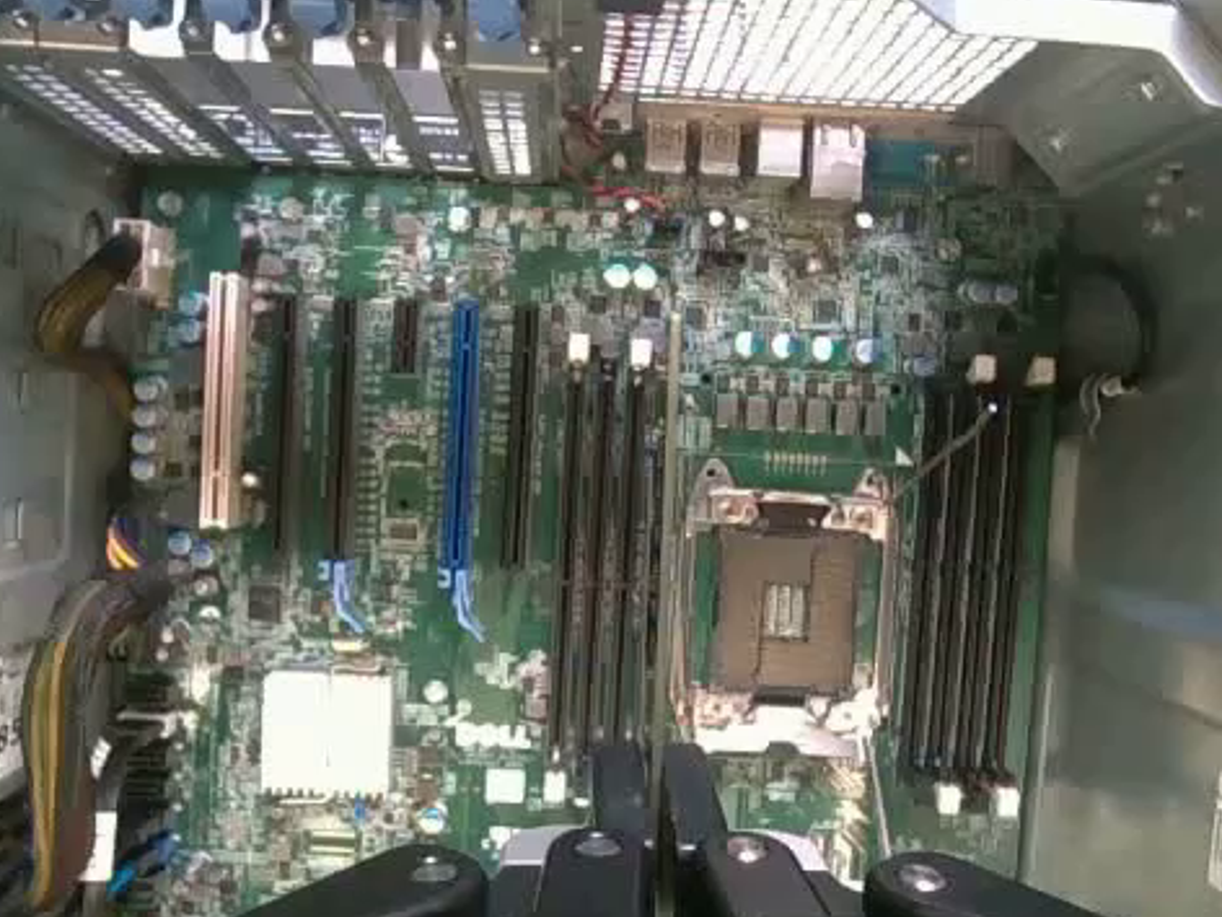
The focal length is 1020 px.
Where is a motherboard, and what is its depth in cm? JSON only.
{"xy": [519, 477], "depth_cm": 34.8}
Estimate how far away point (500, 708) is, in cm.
35.4
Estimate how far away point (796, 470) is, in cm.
35.2
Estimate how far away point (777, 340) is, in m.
0.34
